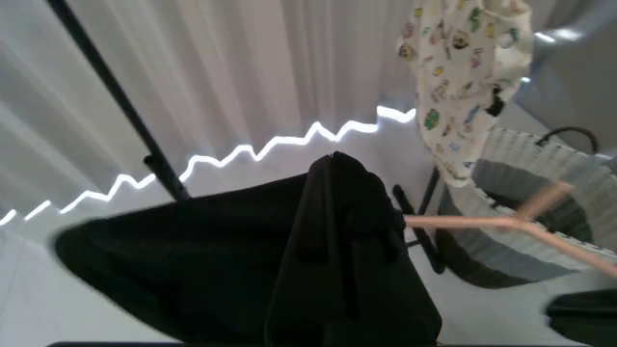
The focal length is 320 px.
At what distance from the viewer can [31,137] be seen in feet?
4.021

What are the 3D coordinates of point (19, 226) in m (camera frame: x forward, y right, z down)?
(1.409, -1.303, 0.235)

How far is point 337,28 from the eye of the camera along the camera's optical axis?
1.269m

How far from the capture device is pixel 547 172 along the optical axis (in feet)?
3.195

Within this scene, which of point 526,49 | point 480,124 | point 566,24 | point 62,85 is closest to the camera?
point 526,49

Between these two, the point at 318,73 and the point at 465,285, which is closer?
the point at 465,285

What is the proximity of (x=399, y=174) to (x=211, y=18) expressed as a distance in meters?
1.000

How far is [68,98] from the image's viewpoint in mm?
1172

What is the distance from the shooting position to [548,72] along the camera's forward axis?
5.075 ft

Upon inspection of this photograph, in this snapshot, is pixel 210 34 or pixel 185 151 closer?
pixel 210 34

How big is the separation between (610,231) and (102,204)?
1.861m

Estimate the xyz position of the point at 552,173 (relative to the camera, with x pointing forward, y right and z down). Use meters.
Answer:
(0.964, 0.768, -0.002)

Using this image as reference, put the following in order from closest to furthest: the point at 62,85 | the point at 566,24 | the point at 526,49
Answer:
the point at 526,49 → the point at 62,85 → the point at 566,24

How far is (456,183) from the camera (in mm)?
725

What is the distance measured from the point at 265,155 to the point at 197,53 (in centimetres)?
57.3

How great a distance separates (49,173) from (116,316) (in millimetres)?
721

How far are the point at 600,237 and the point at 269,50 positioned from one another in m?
1.228

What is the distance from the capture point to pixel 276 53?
1.279 m

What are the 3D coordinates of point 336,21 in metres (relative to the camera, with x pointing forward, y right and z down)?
(1.242, 0.123, -0.609)

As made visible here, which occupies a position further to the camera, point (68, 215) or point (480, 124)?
point (68, 215)

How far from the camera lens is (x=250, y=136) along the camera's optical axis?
160.3 centimetres

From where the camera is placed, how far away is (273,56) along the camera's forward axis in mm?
1285

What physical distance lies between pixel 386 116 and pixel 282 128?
1.788 feet
